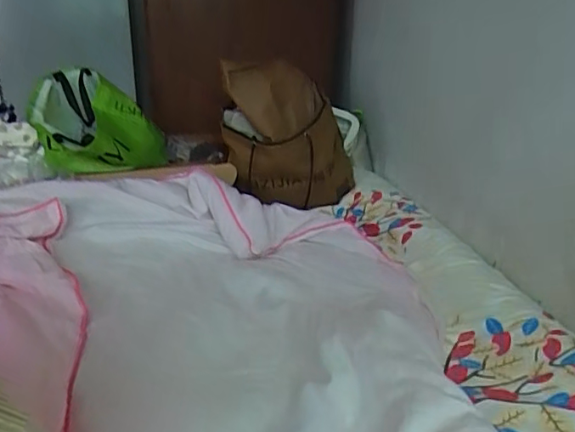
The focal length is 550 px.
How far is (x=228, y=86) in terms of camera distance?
1251mm

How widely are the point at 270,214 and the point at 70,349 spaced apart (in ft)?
1.75

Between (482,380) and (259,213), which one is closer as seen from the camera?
(482,380)

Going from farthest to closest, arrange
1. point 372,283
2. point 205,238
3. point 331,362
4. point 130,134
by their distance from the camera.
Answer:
point 130,134, point 205,238, point 372,283, point 331,362

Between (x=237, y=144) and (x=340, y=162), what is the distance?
252mm

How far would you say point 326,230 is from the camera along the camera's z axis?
1161 mm

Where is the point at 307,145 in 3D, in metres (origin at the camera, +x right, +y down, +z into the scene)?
(0.046, -0.158, 1.236)

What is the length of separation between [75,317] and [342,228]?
1.809 feet

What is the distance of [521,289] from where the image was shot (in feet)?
2.90

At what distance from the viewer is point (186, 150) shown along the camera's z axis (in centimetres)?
158.2

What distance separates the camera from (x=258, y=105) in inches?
50.59

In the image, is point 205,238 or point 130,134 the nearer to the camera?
point 205,238

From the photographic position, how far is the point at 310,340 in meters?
0.81

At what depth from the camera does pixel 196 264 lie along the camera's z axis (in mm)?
1118

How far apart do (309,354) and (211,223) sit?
0.51 metres

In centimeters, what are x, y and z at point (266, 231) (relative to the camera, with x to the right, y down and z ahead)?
(-4.7, 3.5, 120.4)

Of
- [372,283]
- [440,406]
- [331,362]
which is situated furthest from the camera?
[372,283]

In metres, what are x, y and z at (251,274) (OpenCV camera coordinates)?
(-0.068, 0.110, 1.035)

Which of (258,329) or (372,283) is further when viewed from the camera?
(372,283)

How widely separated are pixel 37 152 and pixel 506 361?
3.980 feet

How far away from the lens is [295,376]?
751mm

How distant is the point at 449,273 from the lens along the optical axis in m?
0.97

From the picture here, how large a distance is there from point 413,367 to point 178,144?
3.598ft
